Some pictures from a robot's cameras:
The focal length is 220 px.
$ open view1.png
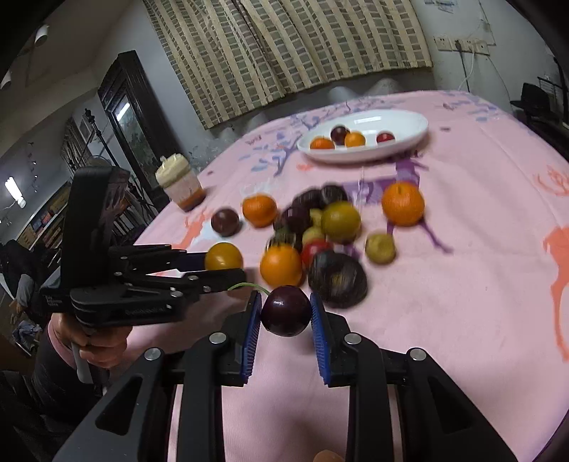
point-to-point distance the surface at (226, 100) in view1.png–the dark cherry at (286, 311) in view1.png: 137.5 cm
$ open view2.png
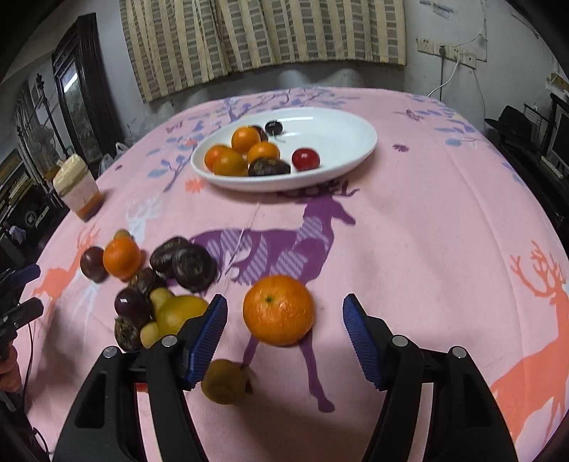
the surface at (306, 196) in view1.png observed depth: 25.5 cm
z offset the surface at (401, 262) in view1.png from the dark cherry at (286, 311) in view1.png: 5.6 cm
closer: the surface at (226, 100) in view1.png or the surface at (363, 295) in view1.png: the surface at (363, 295) in view1.png
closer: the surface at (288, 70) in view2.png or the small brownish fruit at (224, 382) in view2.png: the small brownish fruit at (224, 382) in view2.png
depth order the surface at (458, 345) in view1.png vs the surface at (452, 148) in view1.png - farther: the surface at (452, 148) in view1.png
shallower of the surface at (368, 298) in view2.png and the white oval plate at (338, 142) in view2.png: the surface at (368, 298) in view2.png
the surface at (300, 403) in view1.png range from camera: 11.3 cm
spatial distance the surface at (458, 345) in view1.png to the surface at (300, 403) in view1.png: 10.8 cm
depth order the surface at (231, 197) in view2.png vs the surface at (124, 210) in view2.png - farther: the surface at (124, 210) in view2.png
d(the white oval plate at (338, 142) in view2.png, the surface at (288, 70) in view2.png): 85.4 cm
